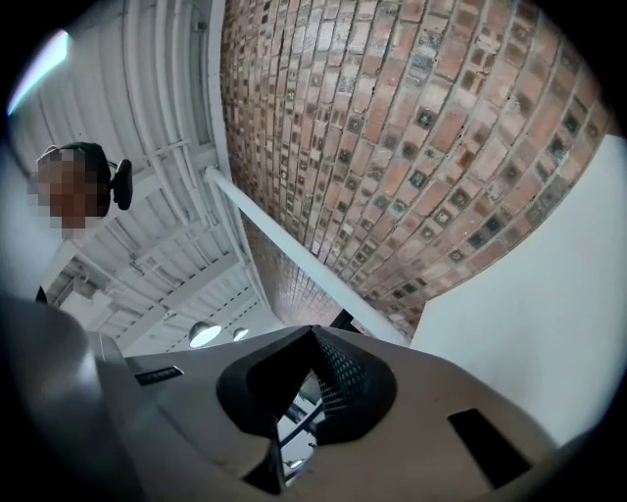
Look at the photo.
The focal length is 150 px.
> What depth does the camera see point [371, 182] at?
458 mm
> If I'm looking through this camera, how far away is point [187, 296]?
2127 mm
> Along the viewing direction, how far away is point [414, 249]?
473 mm
